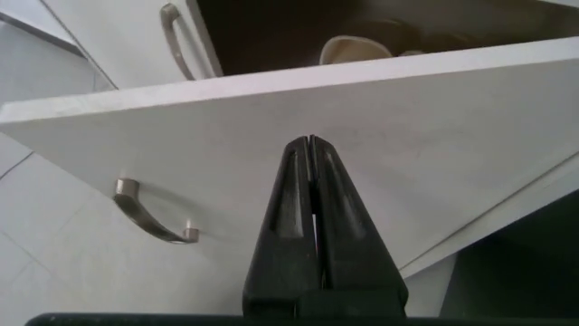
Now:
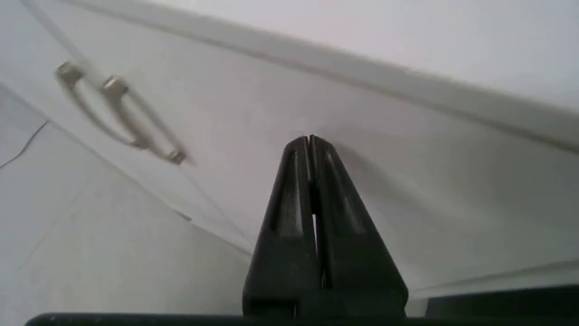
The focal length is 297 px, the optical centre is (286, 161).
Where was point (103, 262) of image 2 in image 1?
[132, 234]
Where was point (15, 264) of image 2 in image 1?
[53, 231]
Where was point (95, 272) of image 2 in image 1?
[124, 242]
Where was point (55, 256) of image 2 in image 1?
[89, 225]
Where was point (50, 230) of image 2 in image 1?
[86, 201]
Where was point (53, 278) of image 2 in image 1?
[86, 246]
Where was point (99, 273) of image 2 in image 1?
[127, 243]
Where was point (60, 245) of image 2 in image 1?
[94, 216]
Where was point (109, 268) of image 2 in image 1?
[138, 240]
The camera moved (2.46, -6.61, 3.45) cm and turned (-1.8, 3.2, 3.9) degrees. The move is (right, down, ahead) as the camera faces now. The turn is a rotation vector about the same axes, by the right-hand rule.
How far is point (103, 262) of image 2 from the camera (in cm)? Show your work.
In image 1: (132, 234)
Lens distortion: small
Corrected for the turn = (132, 234) rotated by (1.8, -3.2, -3.9) degrees = (117, 237)
Disparity in y = 237 - 262 = -25 px
Pixels from centre = 237 - 161 = 76 px
Depth = (focal length × move down - pixels from centre × move ahead) / disparity = (297 × (-6.61) - 76 × 3.45) / (-25) = (-1963.17 - 262.2) / (-25) = -2225.37 / (-25) = 89.0 cm
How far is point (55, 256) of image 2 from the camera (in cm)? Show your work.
In image 1: (89, 225)
Lens distortion: small
Corrected for the turn = (89, 225) rotated by (1.8, -3.2, -3.9) degrees = (70, 232)
Disparity in y = 232 - 256 = -24 px
Pixels from centre = 232 - 161 = 71 px
Depth = (focal length × move down - pixels from centre × move ahead) / disparity = (297 × (-6.61) - 71 × 3.45) / (-24) = (-1963.17 - 244.95) / (-24) = -2208.12 / (-24) = 92.0 cm
